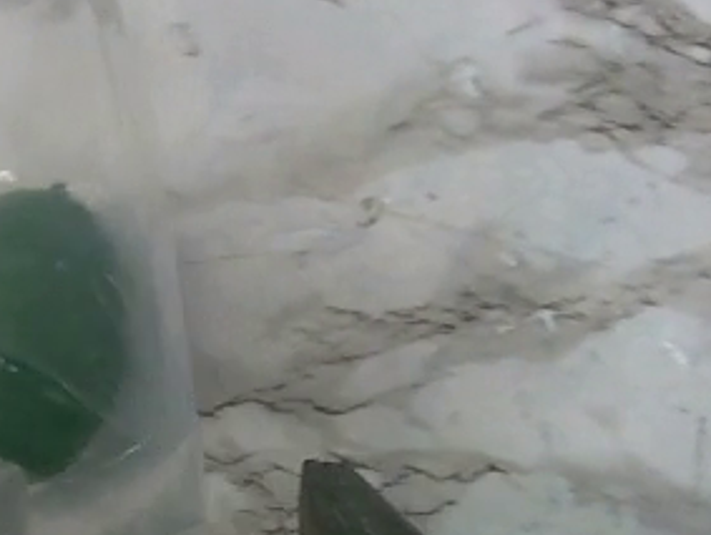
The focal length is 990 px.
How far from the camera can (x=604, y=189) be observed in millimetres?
284

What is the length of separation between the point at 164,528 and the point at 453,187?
0.442ft

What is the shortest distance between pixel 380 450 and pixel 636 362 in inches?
2.91

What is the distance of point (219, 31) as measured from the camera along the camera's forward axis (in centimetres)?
30.6

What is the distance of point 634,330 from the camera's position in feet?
0.919

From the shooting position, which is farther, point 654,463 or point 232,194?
point 232,194

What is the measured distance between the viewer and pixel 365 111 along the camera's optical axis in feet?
0.973

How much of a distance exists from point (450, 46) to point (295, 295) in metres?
0.083

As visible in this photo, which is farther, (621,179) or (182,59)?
(182,59)

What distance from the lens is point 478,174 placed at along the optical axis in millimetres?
290

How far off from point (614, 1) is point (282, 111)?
9.5 cm

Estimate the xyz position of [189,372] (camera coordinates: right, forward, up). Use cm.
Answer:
(-5.1, 30.0, -3.2)

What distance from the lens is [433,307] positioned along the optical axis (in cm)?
28.9

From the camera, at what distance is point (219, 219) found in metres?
0.302

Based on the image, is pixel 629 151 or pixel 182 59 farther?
pixel 182 59

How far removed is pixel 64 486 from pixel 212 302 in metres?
0.077

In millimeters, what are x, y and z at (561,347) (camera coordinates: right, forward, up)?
(56, 283, -23)

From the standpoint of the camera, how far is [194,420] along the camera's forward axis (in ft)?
0.980

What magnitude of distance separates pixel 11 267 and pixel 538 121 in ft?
0.531

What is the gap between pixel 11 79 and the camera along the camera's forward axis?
317mm

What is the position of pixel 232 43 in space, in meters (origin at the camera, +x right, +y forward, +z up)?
(-0.038, 0.304, 0.067)
